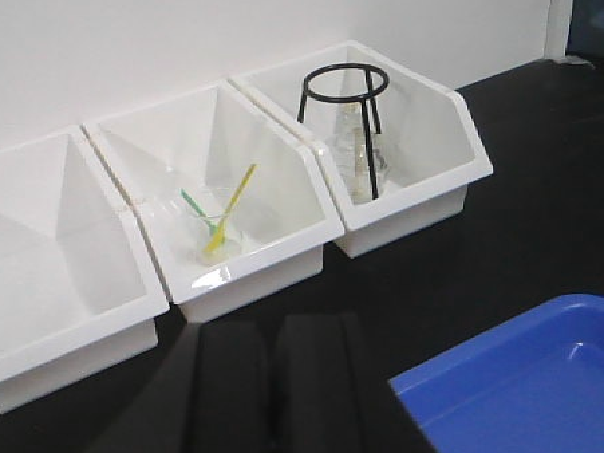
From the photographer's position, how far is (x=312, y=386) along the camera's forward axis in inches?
4.09

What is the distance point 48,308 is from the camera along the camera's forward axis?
0.591 metres

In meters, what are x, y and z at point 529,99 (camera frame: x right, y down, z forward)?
(0.283, -0.159, 0.840)

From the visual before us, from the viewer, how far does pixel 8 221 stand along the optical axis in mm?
640

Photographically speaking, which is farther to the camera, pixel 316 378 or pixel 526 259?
pixel 526 259

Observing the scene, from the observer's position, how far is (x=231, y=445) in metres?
0.087

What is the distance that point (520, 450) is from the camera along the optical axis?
44.9cm

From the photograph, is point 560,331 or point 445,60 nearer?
point 560,331

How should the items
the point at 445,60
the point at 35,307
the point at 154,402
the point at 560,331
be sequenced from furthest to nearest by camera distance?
1. the point at 445,60
2. the point at 35,307
3. the point at 560,331
4. the point at 154,402

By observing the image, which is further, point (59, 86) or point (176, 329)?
point (59, 86)

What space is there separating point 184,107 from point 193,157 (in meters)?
0.058

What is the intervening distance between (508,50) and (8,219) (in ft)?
2.161

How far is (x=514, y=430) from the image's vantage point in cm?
46.1

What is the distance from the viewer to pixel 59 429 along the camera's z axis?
490 millimetres

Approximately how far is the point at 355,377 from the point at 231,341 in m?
0.021

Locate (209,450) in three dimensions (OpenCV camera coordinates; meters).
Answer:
(-0.012, 0.029, 0.086)

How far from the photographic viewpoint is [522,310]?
1.809ft

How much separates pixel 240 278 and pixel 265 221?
12.4cm

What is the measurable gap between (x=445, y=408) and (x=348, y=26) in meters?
0.449

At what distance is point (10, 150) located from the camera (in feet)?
2.010

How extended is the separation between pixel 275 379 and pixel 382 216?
0.477m

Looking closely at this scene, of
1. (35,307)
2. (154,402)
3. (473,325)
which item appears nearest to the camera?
(154,402)

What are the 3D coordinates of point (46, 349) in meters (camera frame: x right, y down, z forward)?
(-0.183, 0.087, 0.470)
